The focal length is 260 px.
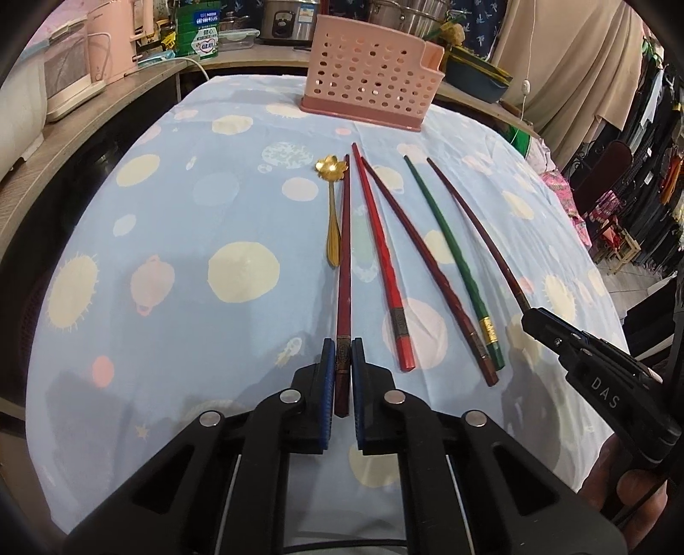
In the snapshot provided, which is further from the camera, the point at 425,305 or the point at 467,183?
the point at 467,183

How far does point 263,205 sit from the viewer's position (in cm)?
19.1

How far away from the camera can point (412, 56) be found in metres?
0.239

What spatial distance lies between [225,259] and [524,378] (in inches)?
9.12

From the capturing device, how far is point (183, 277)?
14.5 cm

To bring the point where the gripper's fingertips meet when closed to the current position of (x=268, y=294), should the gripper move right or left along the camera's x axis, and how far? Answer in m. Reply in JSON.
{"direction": "left", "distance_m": 0.044}

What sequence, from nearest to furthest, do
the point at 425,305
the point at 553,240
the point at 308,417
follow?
the point at 308,417
the point at 425,305
the point at 553,240

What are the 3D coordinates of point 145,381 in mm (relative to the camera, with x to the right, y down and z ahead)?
(-109, 58, 106)

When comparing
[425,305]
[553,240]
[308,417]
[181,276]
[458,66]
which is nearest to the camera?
[308,417]

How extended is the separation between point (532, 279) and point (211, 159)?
0.335 metres

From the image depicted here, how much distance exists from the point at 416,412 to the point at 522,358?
15.3 cm

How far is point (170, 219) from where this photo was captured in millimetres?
167

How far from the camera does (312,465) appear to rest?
0.106 meters

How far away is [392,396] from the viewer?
78mm

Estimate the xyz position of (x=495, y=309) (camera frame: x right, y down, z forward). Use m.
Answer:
(0.121, 0.026, 0.183)

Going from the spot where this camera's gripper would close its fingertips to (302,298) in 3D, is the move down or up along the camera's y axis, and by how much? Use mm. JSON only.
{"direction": "up", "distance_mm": 22}

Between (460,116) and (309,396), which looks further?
(460,116)

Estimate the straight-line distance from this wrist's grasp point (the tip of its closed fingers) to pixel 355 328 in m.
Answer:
0.024

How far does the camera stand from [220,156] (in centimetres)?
21.5

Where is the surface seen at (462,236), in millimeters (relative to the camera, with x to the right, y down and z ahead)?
(109, -37, 220)

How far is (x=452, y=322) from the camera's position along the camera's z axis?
0.169 metres

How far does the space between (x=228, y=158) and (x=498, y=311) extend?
0.273 meters

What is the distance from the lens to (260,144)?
23.5 centimetres

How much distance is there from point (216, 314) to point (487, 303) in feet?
0.629

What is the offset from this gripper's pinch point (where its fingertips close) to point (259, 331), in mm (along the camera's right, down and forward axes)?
(-46, -4, 9)

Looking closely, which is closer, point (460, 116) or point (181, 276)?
point (181, 276)
